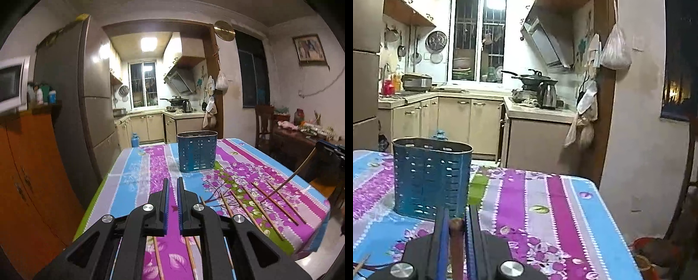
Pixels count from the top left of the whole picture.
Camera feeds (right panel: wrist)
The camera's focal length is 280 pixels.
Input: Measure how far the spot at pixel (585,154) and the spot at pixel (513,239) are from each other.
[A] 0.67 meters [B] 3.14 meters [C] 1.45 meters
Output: [C] 1.45 meters
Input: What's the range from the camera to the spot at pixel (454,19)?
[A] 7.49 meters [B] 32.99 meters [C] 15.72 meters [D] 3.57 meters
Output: [D] 3.57 meters
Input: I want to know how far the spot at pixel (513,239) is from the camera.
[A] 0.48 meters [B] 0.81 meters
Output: [A] 0.48 meters
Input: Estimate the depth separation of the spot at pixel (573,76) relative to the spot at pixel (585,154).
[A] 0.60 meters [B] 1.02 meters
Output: [A] 0.60 meters
